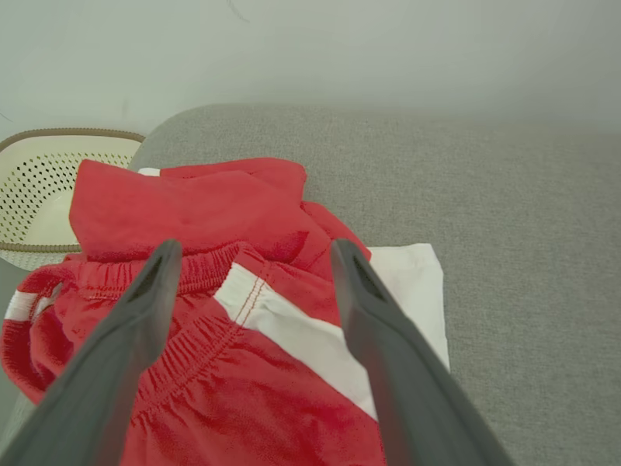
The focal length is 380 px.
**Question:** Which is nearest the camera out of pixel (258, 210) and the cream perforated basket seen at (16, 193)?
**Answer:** pixel (258, 210)

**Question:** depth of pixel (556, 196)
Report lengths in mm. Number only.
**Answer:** 302

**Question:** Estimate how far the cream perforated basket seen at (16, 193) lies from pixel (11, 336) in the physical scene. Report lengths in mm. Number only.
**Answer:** 535

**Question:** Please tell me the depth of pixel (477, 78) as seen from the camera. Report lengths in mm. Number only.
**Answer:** 471

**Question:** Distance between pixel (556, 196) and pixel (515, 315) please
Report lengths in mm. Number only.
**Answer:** 111

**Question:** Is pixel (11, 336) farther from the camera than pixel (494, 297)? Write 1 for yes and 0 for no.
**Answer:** 0

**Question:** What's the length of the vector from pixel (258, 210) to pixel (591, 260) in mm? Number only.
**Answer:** 223

